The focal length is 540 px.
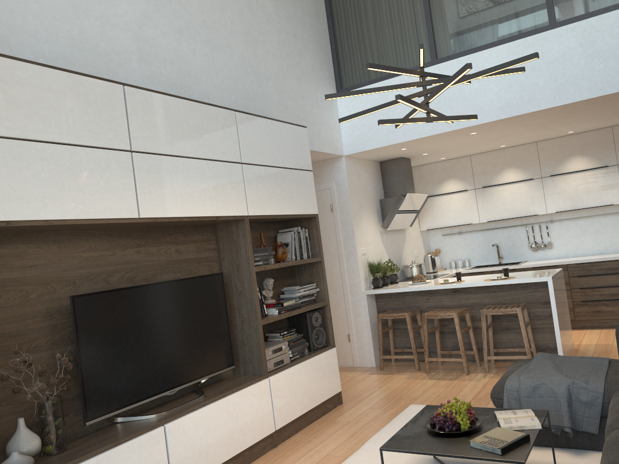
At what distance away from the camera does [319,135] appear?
5673 millimetres

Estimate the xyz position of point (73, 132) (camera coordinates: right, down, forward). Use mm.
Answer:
(-1226, -520, 2784)

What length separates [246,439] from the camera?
11.8ft

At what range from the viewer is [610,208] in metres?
6.81

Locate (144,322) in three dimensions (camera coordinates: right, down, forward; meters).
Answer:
(-1.00, 0.55, 3.25)

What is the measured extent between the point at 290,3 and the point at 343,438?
13.8ft

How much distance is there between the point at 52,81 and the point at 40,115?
0.20 metres

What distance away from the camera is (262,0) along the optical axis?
5073 millimetres

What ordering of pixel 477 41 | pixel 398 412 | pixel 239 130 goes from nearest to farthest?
pixel 239 130
pixel 398 412
pixel 477 41

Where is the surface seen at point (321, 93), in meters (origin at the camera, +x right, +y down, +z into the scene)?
(0.13, -1.51, 5.83)

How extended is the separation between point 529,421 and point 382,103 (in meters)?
3.89

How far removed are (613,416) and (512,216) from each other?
15.9 feet

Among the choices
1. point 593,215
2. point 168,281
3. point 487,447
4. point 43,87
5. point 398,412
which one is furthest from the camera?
point 593,215

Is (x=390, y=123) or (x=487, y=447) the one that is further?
(x=390, y=123)

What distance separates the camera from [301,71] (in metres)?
5.53

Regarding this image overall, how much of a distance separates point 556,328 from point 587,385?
2.00m

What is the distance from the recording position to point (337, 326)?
6.23 meters

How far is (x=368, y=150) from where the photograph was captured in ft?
19.6

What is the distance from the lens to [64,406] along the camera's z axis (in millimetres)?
2902

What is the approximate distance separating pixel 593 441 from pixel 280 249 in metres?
2.53

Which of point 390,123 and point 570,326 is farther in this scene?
point 570,326

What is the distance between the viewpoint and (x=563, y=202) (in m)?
6.81

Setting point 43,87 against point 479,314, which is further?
point 479,314
